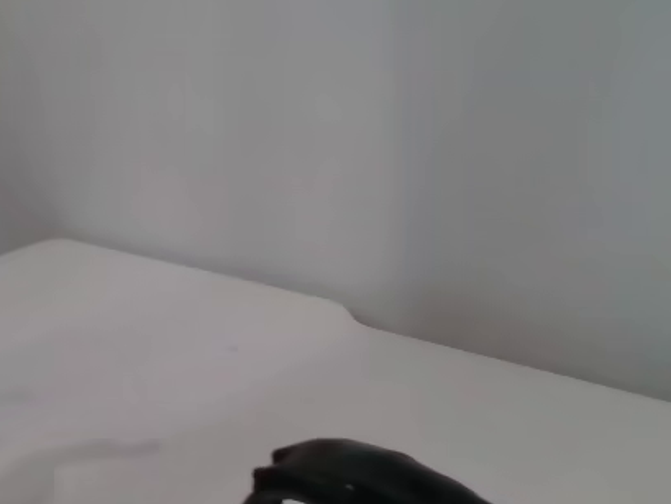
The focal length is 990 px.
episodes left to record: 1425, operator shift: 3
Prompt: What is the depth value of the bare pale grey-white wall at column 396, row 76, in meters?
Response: around 0.646m

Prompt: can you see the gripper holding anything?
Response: no, nothing can be seen held in it, though only a bit of a black shape is in view at the bottom.

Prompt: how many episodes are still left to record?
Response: there are 1425 episodes left to record.

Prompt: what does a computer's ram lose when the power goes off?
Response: the data stored in it

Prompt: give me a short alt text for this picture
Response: black curved object in front of a plain white surface and pale wall

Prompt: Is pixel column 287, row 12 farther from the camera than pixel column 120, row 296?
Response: no

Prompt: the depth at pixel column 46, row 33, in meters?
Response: around 0.904m

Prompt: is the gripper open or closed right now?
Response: you can't tell from this photo, since only part of a dark shape shows at the bottom edge.

